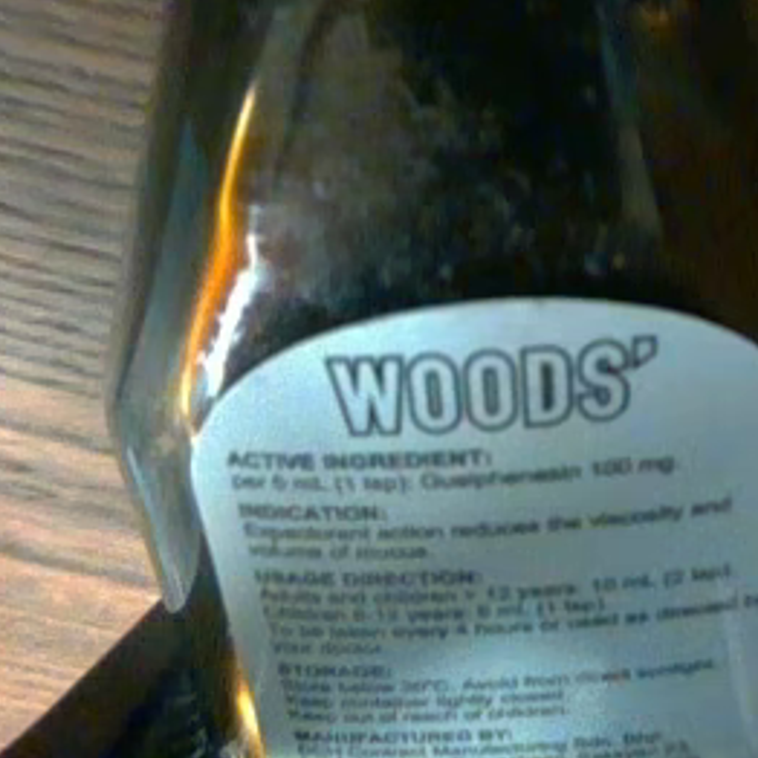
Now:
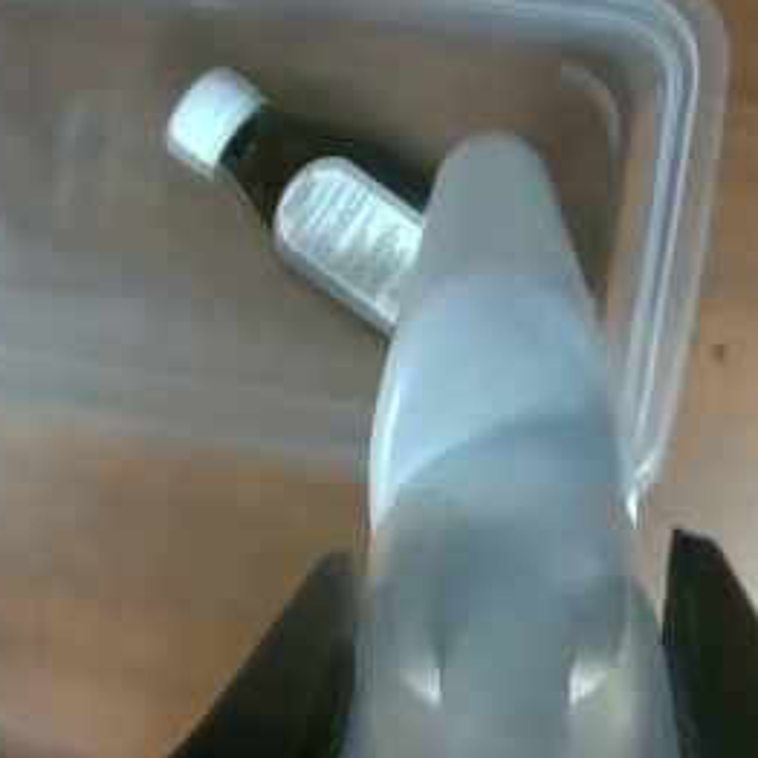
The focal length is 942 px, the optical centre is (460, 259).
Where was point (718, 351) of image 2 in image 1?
out of view
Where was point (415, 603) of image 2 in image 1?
moved
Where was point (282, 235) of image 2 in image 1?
out of view
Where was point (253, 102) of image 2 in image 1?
out of view
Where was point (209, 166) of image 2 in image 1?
out of view
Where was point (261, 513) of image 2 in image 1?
out of view
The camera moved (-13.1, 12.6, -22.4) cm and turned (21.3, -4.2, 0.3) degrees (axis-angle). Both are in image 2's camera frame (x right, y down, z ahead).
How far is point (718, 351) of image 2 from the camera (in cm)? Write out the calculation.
Match in image 1: out of view, so can't triangulate
Estimated depth ≈ 33.1 cm
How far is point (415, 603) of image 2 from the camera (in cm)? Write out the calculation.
Match in image 1: it moved, so can't triangulate
Estimated depth ≈ 8.5 cm
